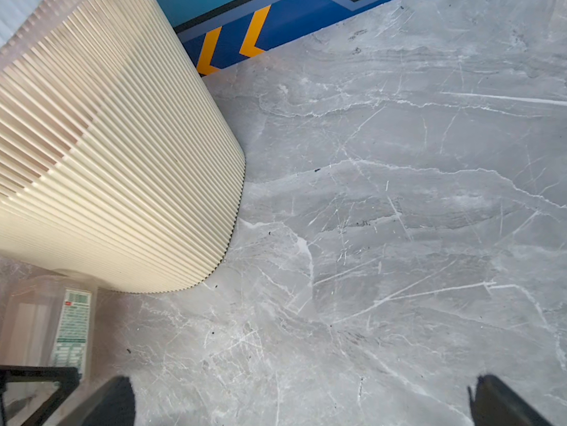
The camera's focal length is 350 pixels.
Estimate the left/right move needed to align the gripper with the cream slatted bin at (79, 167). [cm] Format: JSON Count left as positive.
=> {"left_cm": 14.1}
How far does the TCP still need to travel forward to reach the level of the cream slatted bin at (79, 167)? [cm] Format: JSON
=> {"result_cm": 14.7}
